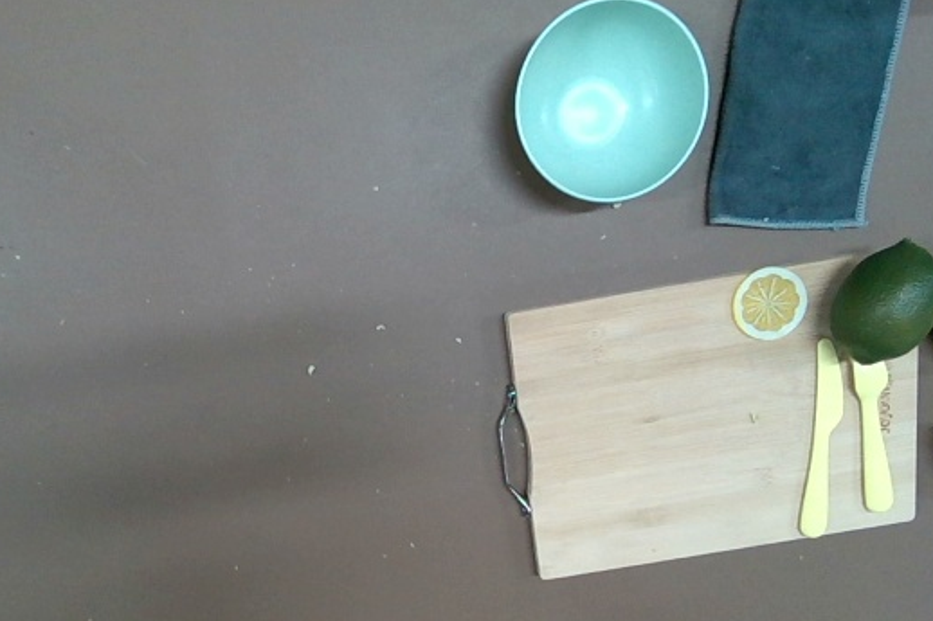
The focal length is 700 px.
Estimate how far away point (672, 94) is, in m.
0.498
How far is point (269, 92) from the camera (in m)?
0.523
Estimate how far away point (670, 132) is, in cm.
50.1
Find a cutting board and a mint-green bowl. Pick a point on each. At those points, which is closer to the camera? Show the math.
Cutting board: at (669, 420), depth ≈ 57.3 cm
Mint-green bowl: at (613, 78), depth ≈ 51.1 cm
Compare the depths: 51.1 < 57.3
Closer to the camera: mint-green bowl
